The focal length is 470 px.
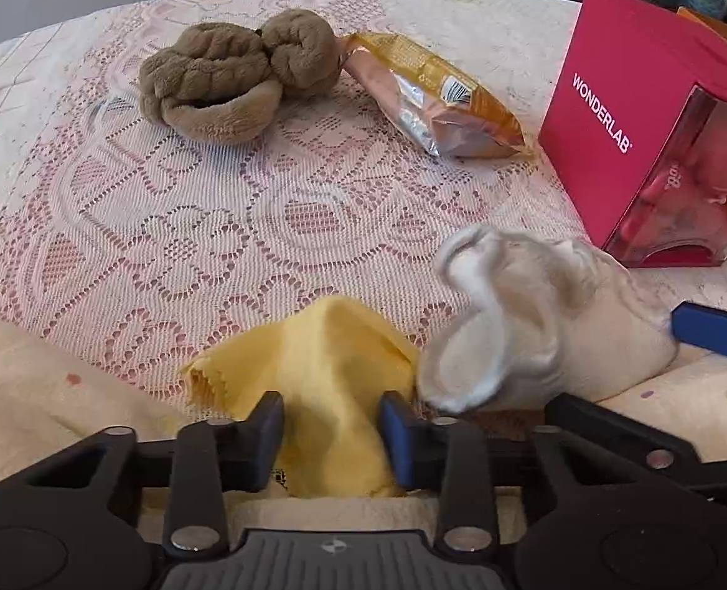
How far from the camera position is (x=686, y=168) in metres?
0.177

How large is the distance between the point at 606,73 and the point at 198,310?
23.3cm

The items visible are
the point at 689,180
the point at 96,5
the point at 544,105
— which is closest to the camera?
the point at 689,180

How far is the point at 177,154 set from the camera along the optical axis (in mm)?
247

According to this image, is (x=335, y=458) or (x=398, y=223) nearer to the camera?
(x=335, y=458)

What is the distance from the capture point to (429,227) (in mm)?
226

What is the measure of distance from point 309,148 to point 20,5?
5.482 ft

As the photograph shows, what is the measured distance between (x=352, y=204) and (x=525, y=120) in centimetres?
15.5

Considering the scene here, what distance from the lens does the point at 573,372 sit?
155 millimetres

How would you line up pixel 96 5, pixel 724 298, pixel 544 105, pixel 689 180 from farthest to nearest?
pixel 96 5 > pixel 544 105 > pixel 724 298 > pixel 689 180

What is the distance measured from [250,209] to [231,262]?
3.3cm

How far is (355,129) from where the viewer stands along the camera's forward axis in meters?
0.267

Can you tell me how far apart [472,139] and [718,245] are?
0.165 m

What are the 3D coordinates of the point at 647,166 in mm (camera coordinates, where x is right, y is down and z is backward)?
(133, -59, -181)

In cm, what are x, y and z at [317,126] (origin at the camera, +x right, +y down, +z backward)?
(-2.7, -10.2, -26.6)

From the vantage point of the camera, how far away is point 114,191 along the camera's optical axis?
0.745 feet

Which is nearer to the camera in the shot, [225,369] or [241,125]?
[225,369]

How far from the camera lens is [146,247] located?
8.13 inches

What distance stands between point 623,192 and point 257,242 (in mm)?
182

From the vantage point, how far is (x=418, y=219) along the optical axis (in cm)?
22.8

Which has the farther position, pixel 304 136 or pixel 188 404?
pixel 304 136

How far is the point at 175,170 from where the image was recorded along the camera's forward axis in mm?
240

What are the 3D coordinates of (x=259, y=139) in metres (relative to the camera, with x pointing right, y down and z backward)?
(-0.060, -0.092, -0.258)
